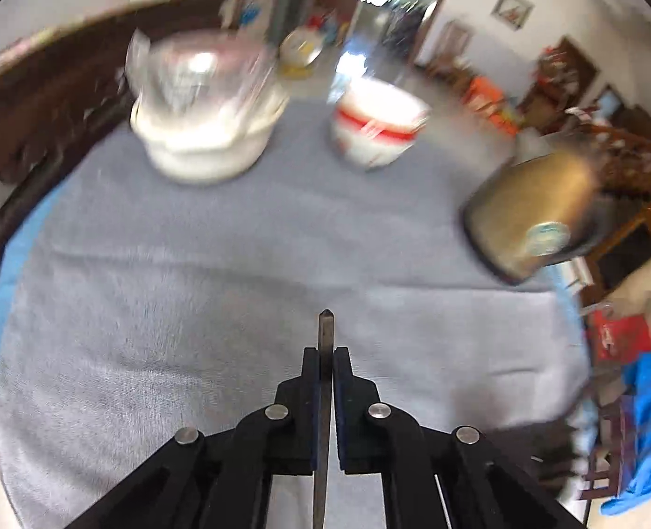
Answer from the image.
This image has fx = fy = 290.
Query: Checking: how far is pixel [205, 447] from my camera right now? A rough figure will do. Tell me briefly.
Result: I'd say 58 millimeters.
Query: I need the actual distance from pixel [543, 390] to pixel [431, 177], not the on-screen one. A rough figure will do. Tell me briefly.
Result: That's roughly 363 millimeters.
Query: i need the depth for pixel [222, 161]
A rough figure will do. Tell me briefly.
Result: Estimated at 284 millimeters.
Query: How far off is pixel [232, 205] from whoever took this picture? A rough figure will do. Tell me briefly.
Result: 294 millimeters.
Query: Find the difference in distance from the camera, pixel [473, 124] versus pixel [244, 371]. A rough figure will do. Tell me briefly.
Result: 2358 millimeters farther.
